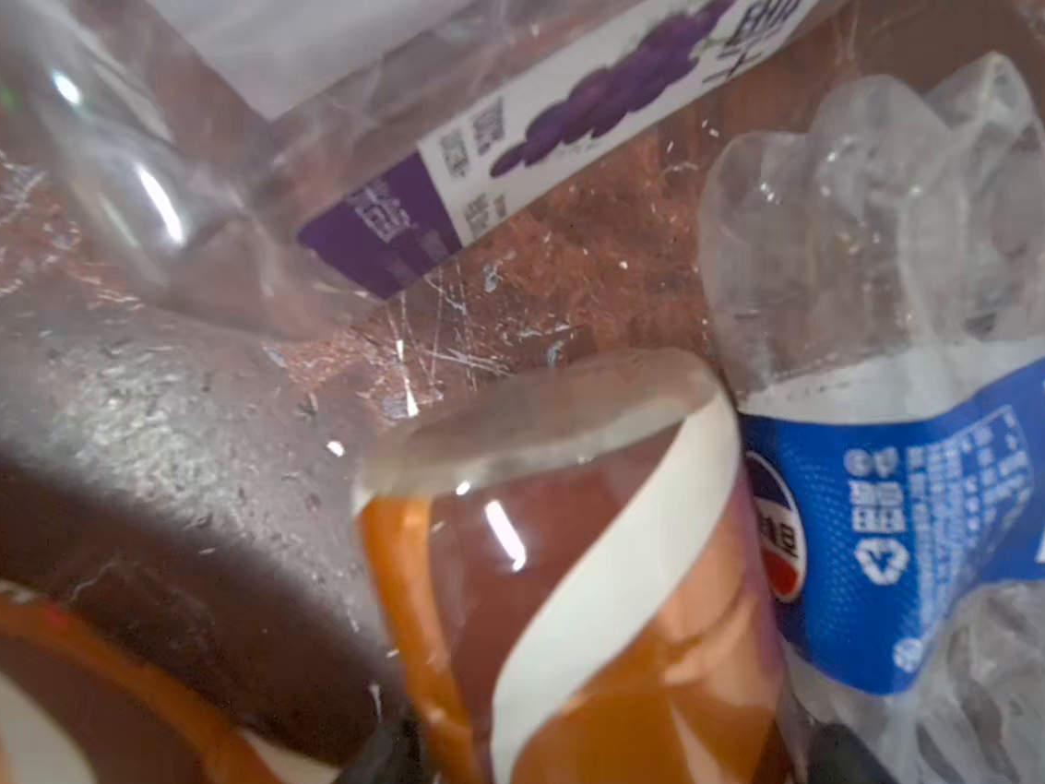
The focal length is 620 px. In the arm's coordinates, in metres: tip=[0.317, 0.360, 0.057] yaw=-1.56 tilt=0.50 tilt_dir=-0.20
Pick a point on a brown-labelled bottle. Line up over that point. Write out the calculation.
Brown-labelled bottle: at (585, 652)
Going straight down, the gripper lands at: (598, 751)
Offset right in the picture ≈ -0.004 m
Offset up in the picture ≈ 0.022 m
Picture right, in the arm's axes = (cos(yaw), sin(yaw)) = (cos(-1.56), sin(-1.56)) = (0.011, -1.000)
Picture up, in the arm's axes = (-sin(yaw), cos(yaw)) = (1.000, 0.011)
Move = offset right × picture right + offset up × picture up = -0.004 × (0.011, -1.000) + 0.022 × (1.000, 0.011) = (0.022, 0.004) m
New position = tip + move = (0.317, 0.360) + (0.022, 0.004) = (0.339, 0.364) m
Length of the move = √(0.022² + 0.004²) = 0.022 m
Lined up before moving (within 0.02 m)? 0.022 ≥ 0.02, so no
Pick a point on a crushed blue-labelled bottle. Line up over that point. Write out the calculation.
Crushed blue-labelled bottle: at (892, 509)
Going straight down, the gripper lands at: (598, 751)
Offset right in the picture ≈ 0.044 m
Offset up in the picture ≈ 0.035 m
Picture right, in the arm's axes = (cos(yaw), sin(yaw)) = (cos(-1.56), sin(-1.56)) = (0.011, -1.000)
Picture up, in the arm's axes = (-sin(yaw), cos(yaw)) = (1.000, 0.011)
Move = offset right × picture right + offset up × picture up = 0.044 × (0.011, -1.000) + 0.035 × (1.000, 0.011) = (0.035, -0.044) m
New position = tip + move = (0.317, 0.360) + (0.035, -0.044) = (0.352, 0.316) m
Length of the move = √(0.035² + (-0.044)²) = 0.056 m
Lined up before moving (within 0.02 m)? 0.056 ≥ 0.02, so no
